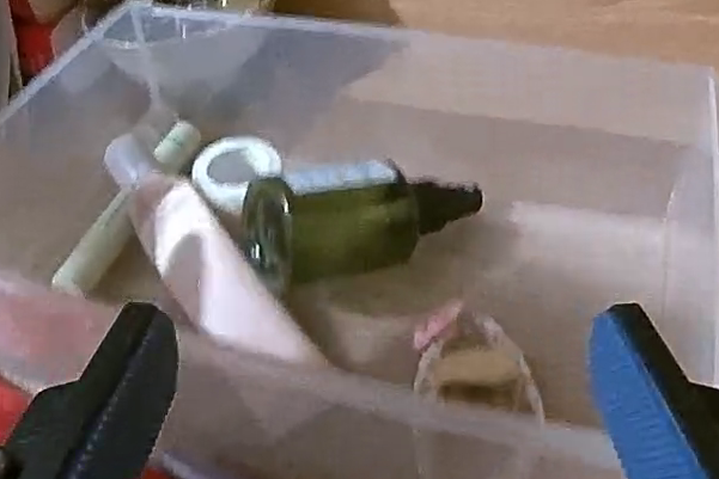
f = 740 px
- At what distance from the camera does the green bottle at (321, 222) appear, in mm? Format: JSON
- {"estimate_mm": 248}
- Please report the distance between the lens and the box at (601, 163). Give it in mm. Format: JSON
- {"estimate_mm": 293}
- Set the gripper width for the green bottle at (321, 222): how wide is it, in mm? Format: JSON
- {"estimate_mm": 38}
